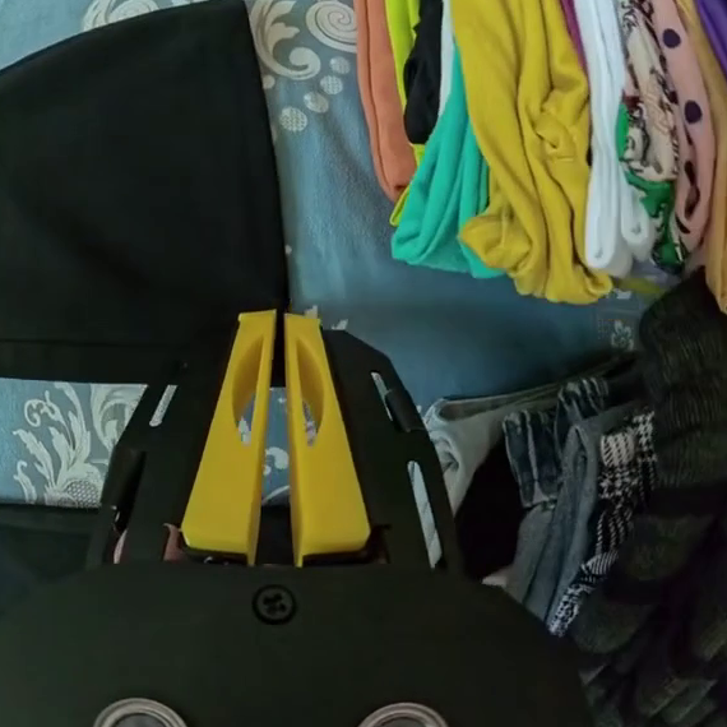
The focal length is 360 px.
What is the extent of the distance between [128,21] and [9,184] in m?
0.174

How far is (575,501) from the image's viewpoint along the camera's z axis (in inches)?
6.06

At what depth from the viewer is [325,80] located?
231 mm

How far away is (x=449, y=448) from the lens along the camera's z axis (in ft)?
0.735

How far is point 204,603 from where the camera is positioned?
0.044m

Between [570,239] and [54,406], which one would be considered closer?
[570,239]

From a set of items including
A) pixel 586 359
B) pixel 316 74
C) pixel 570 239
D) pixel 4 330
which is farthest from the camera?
pixel 586 359

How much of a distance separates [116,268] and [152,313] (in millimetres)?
40

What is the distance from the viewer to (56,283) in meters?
0.176

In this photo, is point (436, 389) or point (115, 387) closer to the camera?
point (115, 387)

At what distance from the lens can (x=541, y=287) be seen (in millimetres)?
137

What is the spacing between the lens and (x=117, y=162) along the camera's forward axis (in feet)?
0.608

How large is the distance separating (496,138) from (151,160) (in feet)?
0.718

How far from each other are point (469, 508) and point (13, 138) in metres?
0.432

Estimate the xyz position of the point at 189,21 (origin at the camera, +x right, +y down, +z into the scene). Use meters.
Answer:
(-0.125, -0.282, 0.184)

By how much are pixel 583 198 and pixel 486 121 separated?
1.81 inches

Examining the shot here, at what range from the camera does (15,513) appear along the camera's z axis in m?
0.178

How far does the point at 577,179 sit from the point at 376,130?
15.4cm

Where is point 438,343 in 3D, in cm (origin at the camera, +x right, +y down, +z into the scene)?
(5.6, -1.4, 27.1)

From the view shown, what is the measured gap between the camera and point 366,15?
196 millimetres

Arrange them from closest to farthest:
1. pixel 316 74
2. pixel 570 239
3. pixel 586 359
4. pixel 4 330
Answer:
pixel 570 239, pixel 4 330, pixel 316 74, pixel 586 359

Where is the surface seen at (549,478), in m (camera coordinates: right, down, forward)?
(0.103, 0.062, 0.183)

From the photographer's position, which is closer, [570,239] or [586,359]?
[570,239]
